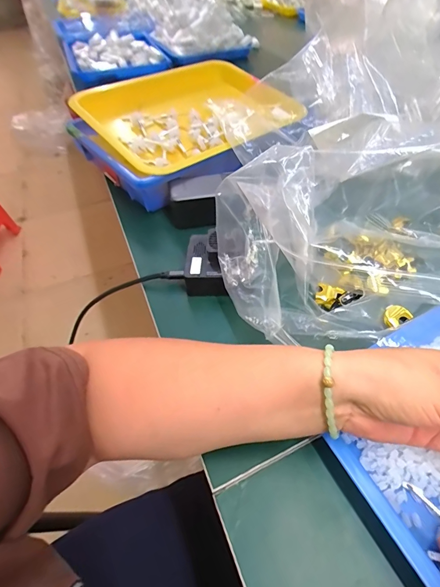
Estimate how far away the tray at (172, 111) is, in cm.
58.6
